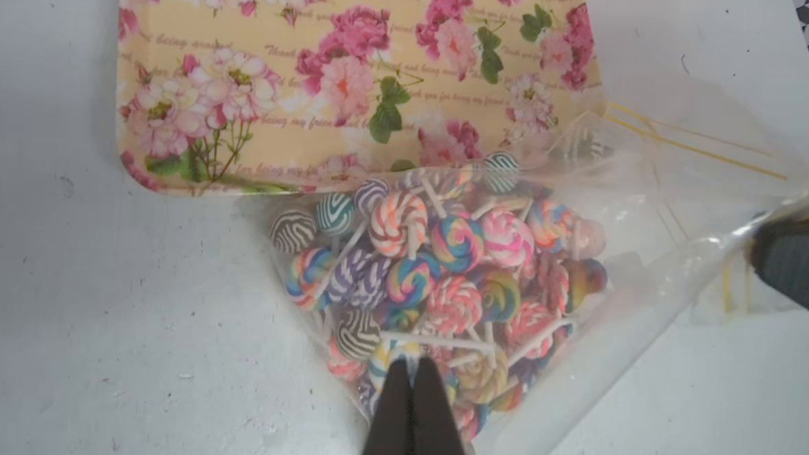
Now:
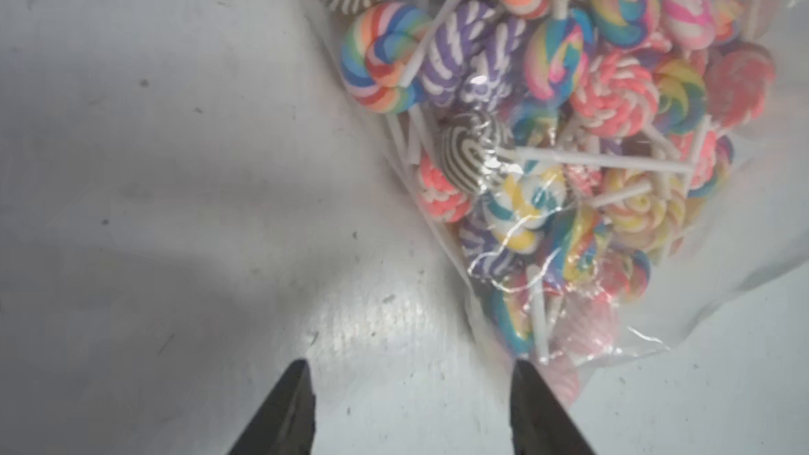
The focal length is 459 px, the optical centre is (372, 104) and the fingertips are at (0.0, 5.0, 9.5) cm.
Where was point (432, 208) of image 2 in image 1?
[336, 370]
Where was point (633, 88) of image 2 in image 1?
[465, 302]
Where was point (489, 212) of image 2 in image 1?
[370, 372]
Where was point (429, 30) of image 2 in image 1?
[333, 265]
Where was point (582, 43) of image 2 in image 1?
[428, 272]
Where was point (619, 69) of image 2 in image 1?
[460, 288]
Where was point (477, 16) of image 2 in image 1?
[361, 257]
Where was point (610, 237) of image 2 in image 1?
[456, 391]
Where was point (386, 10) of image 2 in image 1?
[310, 253]
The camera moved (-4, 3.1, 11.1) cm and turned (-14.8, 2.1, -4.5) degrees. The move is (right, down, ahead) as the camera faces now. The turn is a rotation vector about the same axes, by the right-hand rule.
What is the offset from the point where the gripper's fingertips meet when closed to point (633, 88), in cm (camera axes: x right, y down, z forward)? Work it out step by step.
In image 1: (465, 302)
Lens distortion: small
Corrected for the turn = (465, 302) rotated by (14.8, -2.1, 4.5) degrees = (431, 178)
Shift in x = 431 - 633 = -202 px
Pixels from centre = 431 - 372 = 59 px
Depth = (focal length * move right - pixels from centre * move ahead) / shift = (459 * (-4) - 59 * 11.1) / (-202) = (-1836 - 654.9) / (-202) = -2490.9 / (-202) = 12.3 cm
Right of the camera = (x - centre x) * depth / focal length = (633 - 372) * 12.3 / 459 = 7.0 cm
Down from the camera = (y - centre y) * depth / focal length = (88 - 104) * 12.3 / 459 = -0.4 cm
From the fingertips = (right, down, depth) - fingertips = (7.0, -0.4, 12.3) - (0.0, 5.0, 9.5) = (7.0, -5.4, 2.8) cm
If I closed now, would that point be between the fingertips? no
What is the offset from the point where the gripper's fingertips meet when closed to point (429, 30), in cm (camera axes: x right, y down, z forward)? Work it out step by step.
In image 1: (333, 265)
Lens distortion: small, but non-square pixels can throw off triangulation
Estimated depth ~ 11.3 cm
Right of the camera = (x - centre x) * depth / focal length = (429 - 372) * 11.3 / 459 = 1.4 cm
Down from the camera = (y - centre y) * depth / focal length = (30 - 104) * 11.3 / 459 = -1.8 cm
From the fingertips = (right, down, depth) - fingertips = (1.4, -1.8, 11.3) - (0.0, 5.0, 9.5) = (1.4, -6.8, 1.8) cm
If I closed now, would that point be between the fingertips? no
